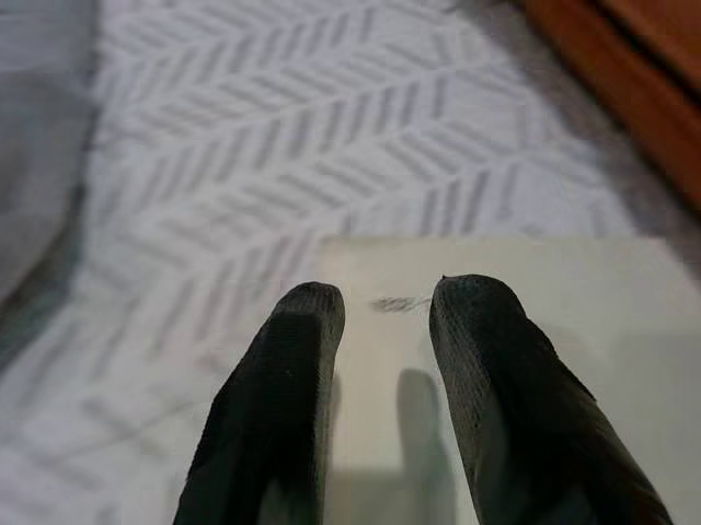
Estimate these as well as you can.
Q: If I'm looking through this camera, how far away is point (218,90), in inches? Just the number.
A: 9.1
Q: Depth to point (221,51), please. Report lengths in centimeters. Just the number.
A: 24.3
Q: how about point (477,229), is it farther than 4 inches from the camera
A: yes
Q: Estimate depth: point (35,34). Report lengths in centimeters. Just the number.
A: 21.0
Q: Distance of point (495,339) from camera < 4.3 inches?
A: yes
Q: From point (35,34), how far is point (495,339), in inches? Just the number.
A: 10.0
